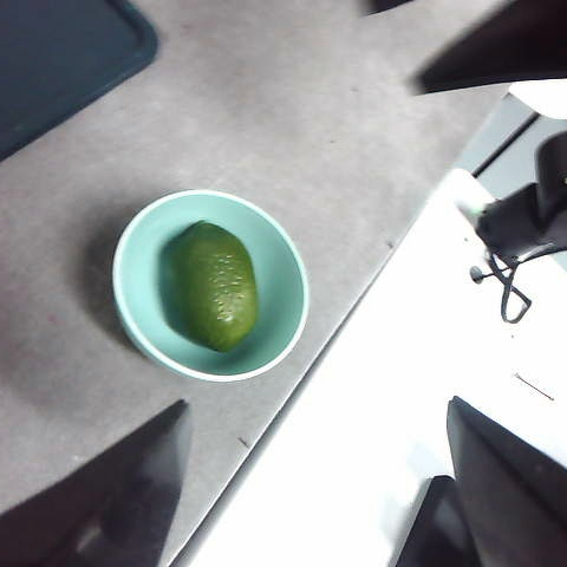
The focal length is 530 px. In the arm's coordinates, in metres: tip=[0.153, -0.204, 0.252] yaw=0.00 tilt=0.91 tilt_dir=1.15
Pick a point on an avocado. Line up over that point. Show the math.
Avocado: pixel (209, 286)
Where the gripper would land: (135, 493)
Error right in the picture ≈ 0.018 m
Error up in the picture ≈ 0.113 m
Picture right, in the arm's axes = (cos(yaw), sin(yaw)) = (cos(0.00), sin(0.00)) = (1.000, 0.000)
Picture up, in the arm's axes = (-sin(yaw), cos(yaw)) = (0.000, 1.000)
Move = error right × picture right + error up × picture up = 0.018 × (1.000, 0.000) + 0.113 × (0.000, 1.000) = (0.018, 0.113) m
Target = tip + move = (0.153, -0.204) + (0.018, 0.113) = (0.171, -0.091) m
Distance to move = √(0.018² + 0.113²) = 0.114 m
Lined up before moving (within 0.02 m)? 0.114 ≥ 0.02, so no
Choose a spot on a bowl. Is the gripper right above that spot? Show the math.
Bowl: pixel (126, 254)
Where the gripper would land: (135, 493)
Error right in the picture ≈ -0.031 m
Error up in the picture ≈ 0.127 m
Picture right, in the arm's axes = (cos(yaw), sin(yaw)) = (cos(0.00), sin(0.00)) = (1.000, 0.000)
Picture up, in the arm's axes = (-sin(yaw), cos(yaw)) = (0.000, 1.000)
Move = error right × picture right + error up × picture up = -0.031 × (1.000, 0.000) + 0.127 × (0.000, 1.000) = (-0.031, 0.127) m
Target = tip + move = (0.153, -0.204) + (-0.031, 0.127) = (0.122, -0.077) m
Distance to move = √((-0.031)² + 0.127²) = 0.131 m
Lined up (within 0.02 m)? 0.131 ≥ 0.02, so no
